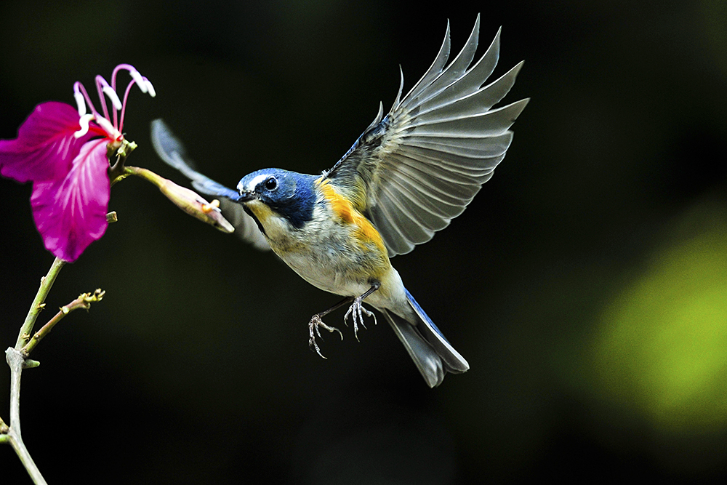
Input: how far away is the bird at pixel (378, 195) from the camera in this shot
Report lengths in mm. Roughly is fine.
Output: 418 millimeters
